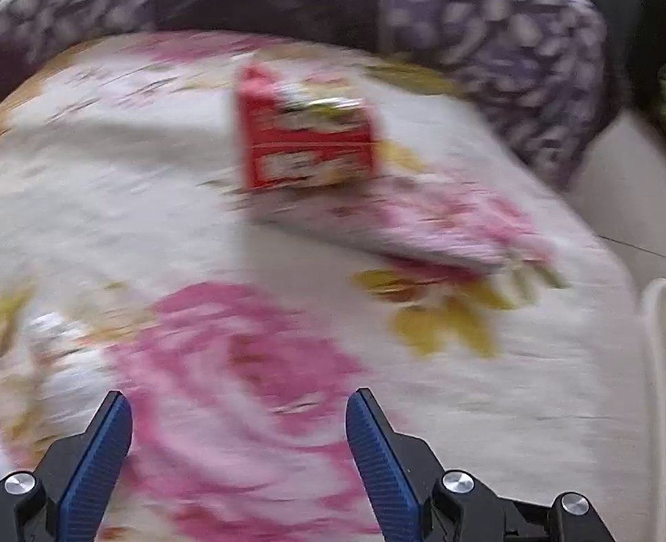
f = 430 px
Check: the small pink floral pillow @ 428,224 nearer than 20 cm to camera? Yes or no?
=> no
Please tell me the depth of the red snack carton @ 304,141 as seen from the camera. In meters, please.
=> 0.24
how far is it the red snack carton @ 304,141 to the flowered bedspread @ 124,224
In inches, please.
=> 5
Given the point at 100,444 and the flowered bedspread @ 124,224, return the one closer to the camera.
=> point at 100,444
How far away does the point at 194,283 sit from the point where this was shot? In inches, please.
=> 9
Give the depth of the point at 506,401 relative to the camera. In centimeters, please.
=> 20
